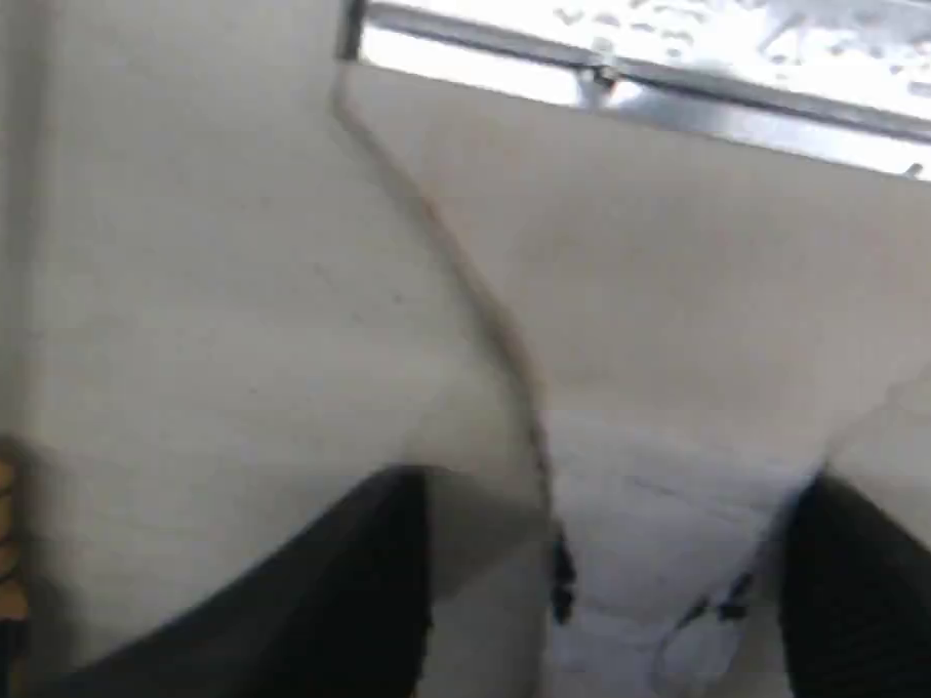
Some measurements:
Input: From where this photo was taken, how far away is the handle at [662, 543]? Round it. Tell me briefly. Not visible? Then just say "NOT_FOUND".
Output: Somewhere near 11 centimeters.
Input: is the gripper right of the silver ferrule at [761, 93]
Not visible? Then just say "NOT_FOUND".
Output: No.
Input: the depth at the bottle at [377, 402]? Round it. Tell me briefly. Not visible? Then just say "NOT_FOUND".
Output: NOT_FOUND
